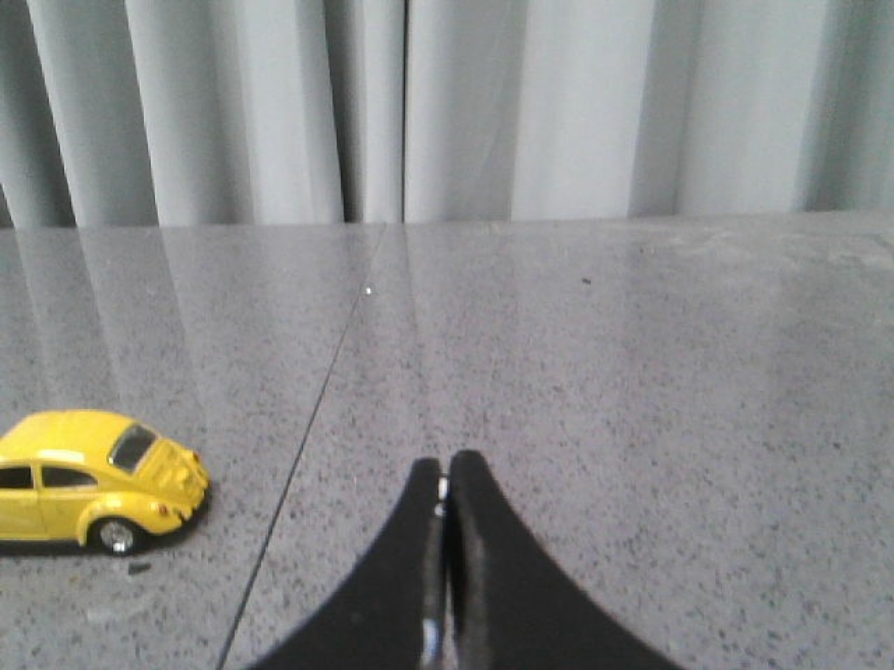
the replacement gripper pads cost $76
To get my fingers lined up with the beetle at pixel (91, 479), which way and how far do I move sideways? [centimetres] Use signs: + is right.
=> -12.7
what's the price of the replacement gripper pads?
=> $76
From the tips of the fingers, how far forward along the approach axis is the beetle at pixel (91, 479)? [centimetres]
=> 10.9
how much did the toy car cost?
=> i can't tell what the toy car cost from the photo.
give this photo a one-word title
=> tabletop
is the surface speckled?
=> yes, the surface is covered in little speckles.
